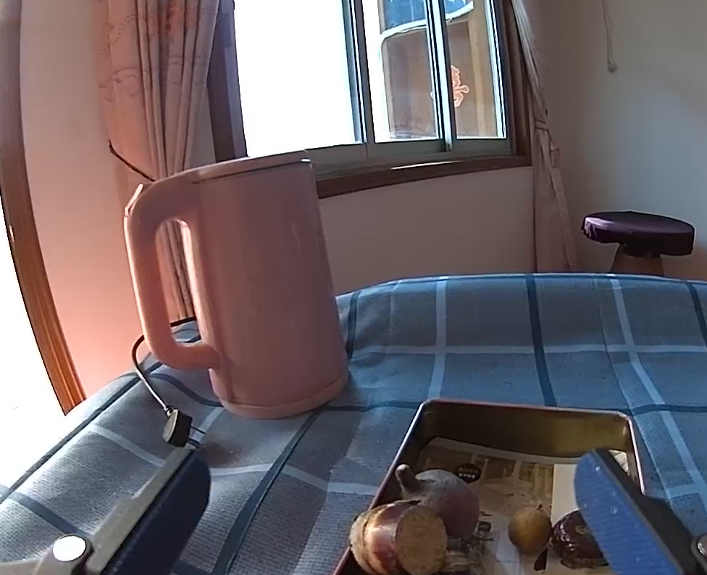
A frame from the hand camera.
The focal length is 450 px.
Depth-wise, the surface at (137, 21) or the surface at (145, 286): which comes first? the surface at (145, 286)
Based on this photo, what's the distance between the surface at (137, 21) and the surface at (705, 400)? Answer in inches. about 45.7 inches
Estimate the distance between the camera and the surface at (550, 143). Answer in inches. about 87.9 inches
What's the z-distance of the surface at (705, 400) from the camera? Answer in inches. about 11.9 inches
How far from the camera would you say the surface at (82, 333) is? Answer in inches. about 35.7 inches
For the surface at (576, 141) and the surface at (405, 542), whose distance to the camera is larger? the surface at (576, 141)
